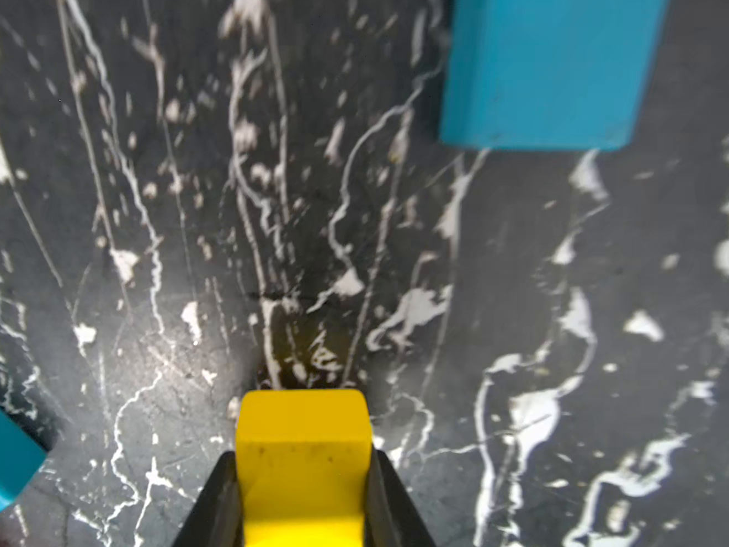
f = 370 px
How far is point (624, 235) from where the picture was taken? Roughly 0.098 m.
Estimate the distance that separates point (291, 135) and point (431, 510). Roughly 0.111 m.
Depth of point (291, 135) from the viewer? Roughly 0.077 m.
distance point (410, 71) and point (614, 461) Roughly 0.120 m.
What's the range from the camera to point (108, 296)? Roughly 0.081 m.
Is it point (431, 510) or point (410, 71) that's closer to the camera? Point (410, 71).
